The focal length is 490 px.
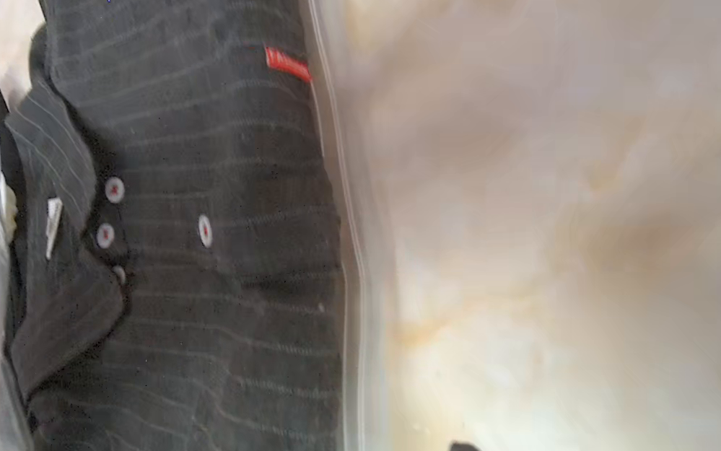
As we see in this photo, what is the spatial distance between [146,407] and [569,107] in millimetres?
188

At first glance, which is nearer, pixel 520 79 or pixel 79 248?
pixel 520 79

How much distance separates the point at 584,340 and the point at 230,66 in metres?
0.132

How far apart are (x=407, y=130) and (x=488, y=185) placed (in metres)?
0.030

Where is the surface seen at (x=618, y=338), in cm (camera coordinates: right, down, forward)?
(6.1, 2.6, 14.3)

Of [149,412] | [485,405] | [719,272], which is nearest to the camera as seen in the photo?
[719,272]

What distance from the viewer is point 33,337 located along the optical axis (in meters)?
0.244

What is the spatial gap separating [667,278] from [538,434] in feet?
0.162

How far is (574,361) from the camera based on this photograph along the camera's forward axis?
147 millimetres

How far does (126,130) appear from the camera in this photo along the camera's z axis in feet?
0.689

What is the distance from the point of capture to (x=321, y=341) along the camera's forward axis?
158 mm

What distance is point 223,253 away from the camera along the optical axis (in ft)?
0.539

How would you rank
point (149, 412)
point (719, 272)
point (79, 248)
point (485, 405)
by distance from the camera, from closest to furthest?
1. point (719, 272)
2. point (485, 405)
3. point (149, 412)
4. point (79, 248)

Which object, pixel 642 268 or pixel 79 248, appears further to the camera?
pixel 79 248

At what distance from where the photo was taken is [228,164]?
0.168m

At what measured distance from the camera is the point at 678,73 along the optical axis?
0.137m

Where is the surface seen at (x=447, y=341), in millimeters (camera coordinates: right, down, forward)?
(24, 33, 162)

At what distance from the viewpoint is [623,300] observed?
0.142m

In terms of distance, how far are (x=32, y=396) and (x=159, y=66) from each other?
0.190 metres

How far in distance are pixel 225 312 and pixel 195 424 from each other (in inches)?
1.76

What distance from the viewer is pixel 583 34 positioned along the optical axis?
145mm

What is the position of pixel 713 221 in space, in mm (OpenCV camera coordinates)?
(76, -1, 134)

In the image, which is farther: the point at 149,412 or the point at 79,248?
the point at 79,248
